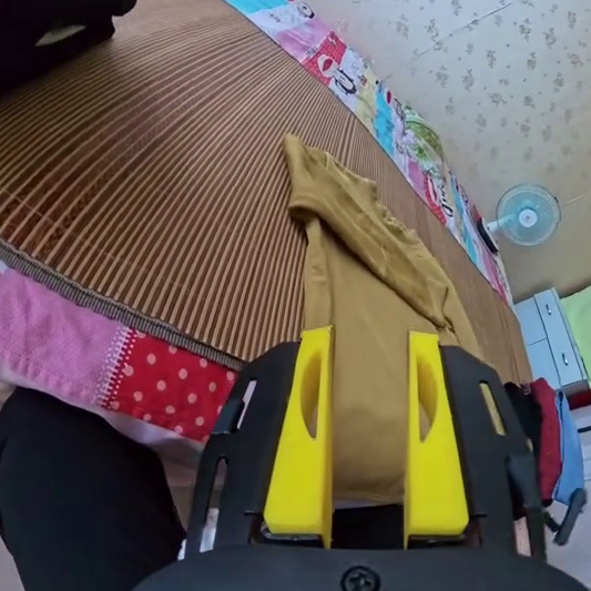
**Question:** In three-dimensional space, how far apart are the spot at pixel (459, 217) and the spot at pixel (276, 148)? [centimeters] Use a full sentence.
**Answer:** The spot at pixel (276, 148) lies at a distance from the spot at pixel (459, 217) of about 103.4 cm.

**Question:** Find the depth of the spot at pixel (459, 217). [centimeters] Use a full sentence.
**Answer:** The distance from the camera to the spot at pixel (459, 217) is 120.7 cm.

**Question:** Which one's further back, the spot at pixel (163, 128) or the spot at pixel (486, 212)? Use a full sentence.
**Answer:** Of the spot at pixel (163, 128) and the spot at pixel (486, 212), the one farther from the camera is the spot at pixel (486, 212).

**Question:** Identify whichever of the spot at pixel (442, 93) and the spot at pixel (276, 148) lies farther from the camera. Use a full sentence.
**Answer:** Of the two, the spot at pixel (442, 93) and the spot at pixel (276, 148), the farther is the spot at pixel (442, 93).

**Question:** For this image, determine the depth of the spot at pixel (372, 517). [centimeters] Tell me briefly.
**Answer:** The depth of the spot at pixel (372, 517) is 49.8 cm.

